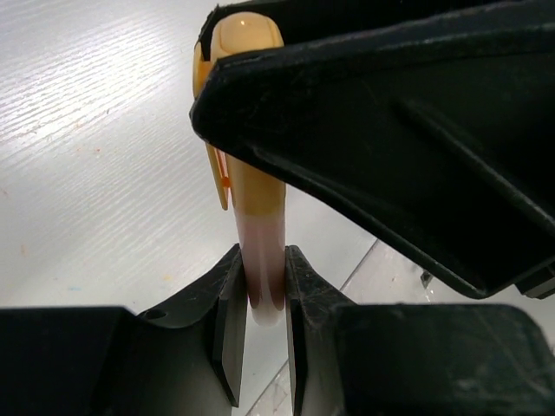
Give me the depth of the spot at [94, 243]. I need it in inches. roughly 9.7 inches
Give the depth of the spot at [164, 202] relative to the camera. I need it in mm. roughly 276 millimetres
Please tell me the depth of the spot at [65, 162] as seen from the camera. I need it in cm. roughly 23.9 centimetres
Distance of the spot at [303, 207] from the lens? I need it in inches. roughly 14.1 inches
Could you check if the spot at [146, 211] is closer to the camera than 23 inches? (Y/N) Y
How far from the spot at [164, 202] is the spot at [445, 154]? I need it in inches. roughly 9.7 inches
